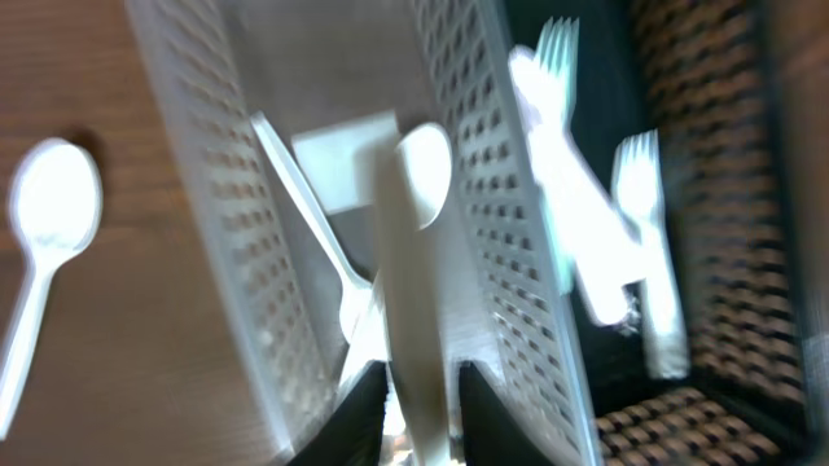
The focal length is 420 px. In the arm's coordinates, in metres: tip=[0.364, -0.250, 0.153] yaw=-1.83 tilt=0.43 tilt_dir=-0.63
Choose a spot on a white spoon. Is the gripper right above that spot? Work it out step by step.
White spoon: at (56, 185)
Going straight down, the gripper lands at: (371, 277)
Gap right in the picture ≈ -0.161 m
Gap up in the picture ≈ 0.049 m
Picture right, in the arm's axes = (cos(yaw), sin(yaw)) = (cos(-1.83), sin(-1.83)) = (-0.256, -0.967)
Picture up, in the arm's axes = (-sin(yaw), cos(yaw)) = (0.967, -0.256)
Move = gap right * picture right + gap up * picture up = -0.161 * (-0.256, -0.967) + 0.049 * (0.967, -0.256) = (0.089, 0.143) m
Target = tip + move = (0.364, -0.250) + (0.089, 0.143) = (0.453, -0.107) m
Length of the move = sqrt(0.089^2 + 0.143^2) = 0.168 m
Lined up (within 0.02 m)? 0.168 >= 0.02, so no
